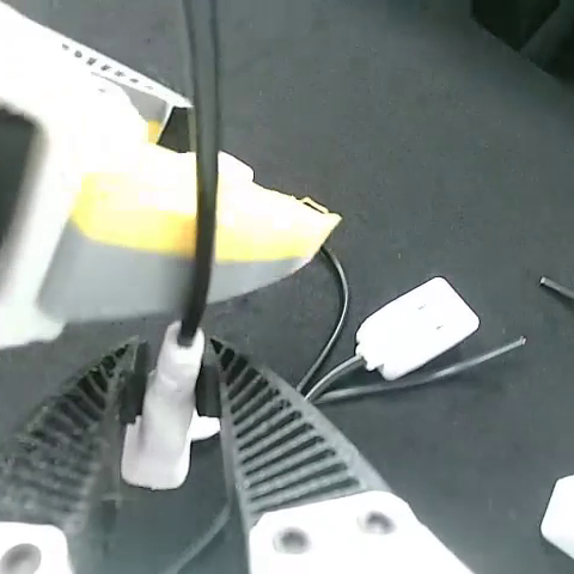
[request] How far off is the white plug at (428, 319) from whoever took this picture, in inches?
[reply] 9.8 inches from the camera.
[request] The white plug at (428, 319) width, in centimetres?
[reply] Around 3.0 centimetres across.
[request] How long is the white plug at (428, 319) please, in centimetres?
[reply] Around 5.5 centimetres long.
